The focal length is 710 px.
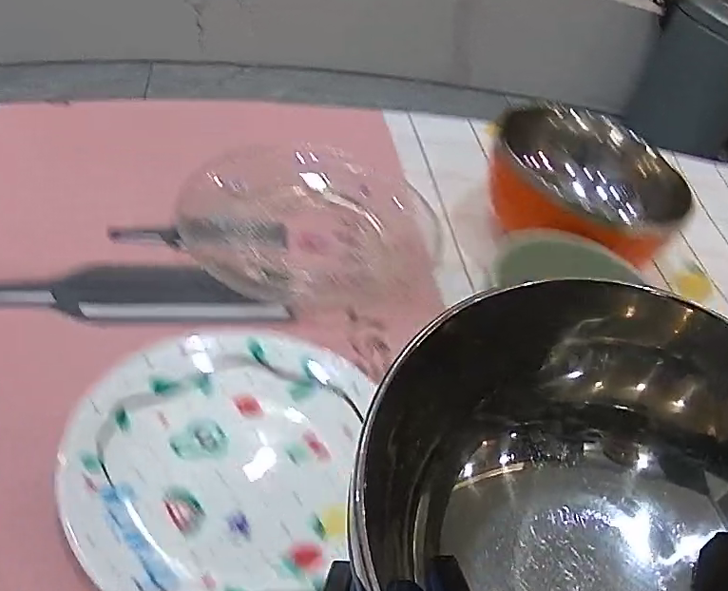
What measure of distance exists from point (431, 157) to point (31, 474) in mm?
352

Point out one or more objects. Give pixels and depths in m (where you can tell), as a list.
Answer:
- steel bowl (615, 476): 0.181 m
- patterned plate (208, 467): 0.281 m
- clear glass plate (303, 227)

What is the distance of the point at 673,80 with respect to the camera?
1.472 metres

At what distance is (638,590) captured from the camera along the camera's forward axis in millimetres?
160

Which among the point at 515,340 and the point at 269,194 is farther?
the point at 269,194

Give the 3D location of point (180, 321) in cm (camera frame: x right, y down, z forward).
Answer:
(-9.1, 1.1, 34.3)

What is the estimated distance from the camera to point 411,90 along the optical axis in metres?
1.540

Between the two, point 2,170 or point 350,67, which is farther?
point 350,67

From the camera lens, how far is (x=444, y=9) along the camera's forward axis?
1.467m

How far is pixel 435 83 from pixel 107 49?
73.4cm

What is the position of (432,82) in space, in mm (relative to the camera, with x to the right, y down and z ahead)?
(153, -497, 1586)

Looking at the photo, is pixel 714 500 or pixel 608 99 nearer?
pixel 714 500

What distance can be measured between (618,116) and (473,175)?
1.367m

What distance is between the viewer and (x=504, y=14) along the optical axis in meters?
1.488

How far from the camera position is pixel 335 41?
1.482 m

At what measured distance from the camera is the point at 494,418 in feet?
0.593

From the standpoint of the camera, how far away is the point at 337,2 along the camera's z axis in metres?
1.421

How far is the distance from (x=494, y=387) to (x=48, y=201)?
0.323 m
